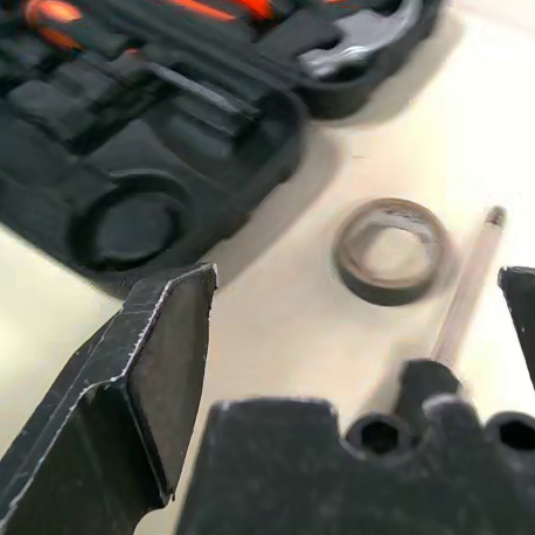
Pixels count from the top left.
How about the small tape roll near column 379, row 287, does it exceed 8 cm across? no
I need the actual distance from the small tape roll near column 379, row 287 to the orange-and-black screwdriver near column 60, row 22, not the on-screen one. Give it in centimetres. A rough figure will do. 26 cm
Looking at this photo, what's the depth of the orange-and-black screwdriver near column 60, row 22 (centimetres)? A rough figure will do. 29 cm
